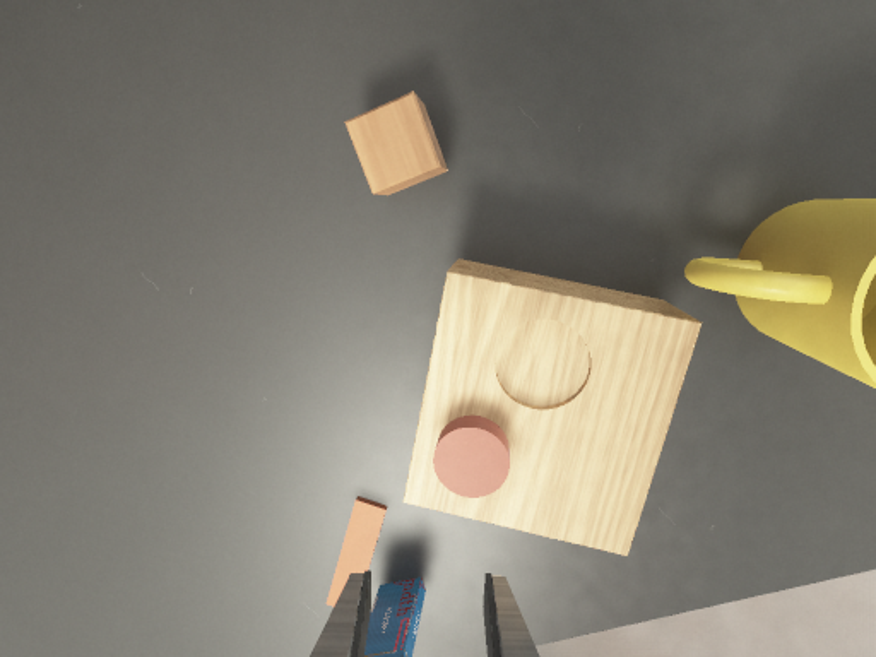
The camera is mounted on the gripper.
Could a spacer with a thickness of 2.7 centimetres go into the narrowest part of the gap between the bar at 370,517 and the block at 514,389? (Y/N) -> Y
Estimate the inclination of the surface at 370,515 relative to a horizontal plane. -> 1 degree
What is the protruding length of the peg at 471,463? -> 1.3 centimetres
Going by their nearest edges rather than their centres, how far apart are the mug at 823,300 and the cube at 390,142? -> 11.1 centimetres
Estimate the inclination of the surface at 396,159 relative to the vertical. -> 90 degrees
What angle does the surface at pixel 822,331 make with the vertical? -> 0 degrees
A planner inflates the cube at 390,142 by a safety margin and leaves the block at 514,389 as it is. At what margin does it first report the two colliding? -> 4.2 centimetres
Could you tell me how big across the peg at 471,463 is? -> 3.2 centimetres
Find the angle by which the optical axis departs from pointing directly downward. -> 15 degrees
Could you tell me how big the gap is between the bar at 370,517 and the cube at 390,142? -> 17.0 centimetres
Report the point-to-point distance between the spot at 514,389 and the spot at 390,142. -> 11.9 centimetres
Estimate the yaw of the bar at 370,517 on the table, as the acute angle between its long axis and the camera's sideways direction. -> 74 degrees
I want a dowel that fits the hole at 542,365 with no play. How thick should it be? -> 4.0 centimetres
